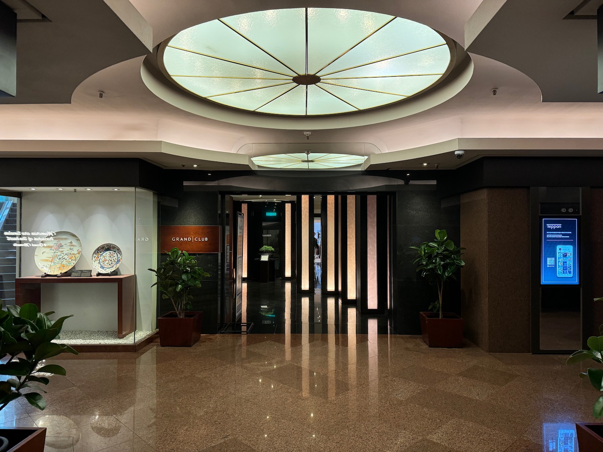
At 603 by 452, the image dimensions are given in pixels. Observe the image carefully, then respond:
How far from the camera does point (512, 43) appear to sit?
2480mm

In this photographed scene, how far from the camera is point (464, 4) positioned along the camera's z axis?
2.90m

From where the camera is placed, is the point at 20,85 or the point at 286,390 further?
the point at 286,390

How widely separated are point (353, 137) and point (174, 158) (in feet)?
11.0

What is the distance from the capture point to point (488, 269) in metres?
6.12

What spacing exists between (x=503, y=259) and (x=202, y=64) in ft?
18.0

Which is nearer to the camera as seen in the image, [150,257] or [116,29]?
[116,29]

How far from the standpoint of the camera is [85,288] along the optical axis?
6871mm

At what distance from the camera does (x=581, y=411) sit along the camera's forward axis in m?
4.06

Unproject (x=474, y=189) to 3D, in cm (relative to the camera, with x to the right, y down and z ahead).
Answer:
(304, -64, 643)

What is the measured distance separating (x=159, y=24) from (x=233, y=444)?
3846mm

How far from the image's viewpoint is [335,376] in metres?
5.02

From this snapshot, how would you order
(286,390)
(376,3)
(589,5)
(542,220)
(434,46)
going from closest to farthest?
(589,5)
(376,3)
(434,46)
(286,390)
(542,220)

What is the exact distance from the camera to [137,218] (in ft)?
21.2

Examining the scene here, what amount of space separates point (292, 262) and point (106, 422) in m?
10.2

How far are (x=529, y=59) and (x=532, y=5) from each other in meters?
0.75

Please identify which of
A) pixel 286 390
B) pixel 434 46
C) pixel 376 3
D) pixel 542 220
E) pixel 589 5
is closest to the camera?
pixel 589 5

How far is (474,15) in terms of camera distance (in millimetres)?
2418

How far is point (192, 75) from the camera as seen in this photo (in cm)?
453

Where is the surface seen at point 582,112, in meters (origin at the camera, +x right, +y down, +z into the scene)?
(4.36, -1.76, 5.68)

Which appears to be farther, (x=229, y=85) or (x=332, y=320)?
(x=332, y=320)

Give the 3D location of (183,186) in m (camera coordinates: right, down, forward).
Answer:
(-2.38, -0.80, 7.39)

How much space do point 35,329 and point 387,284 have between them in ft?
24.8
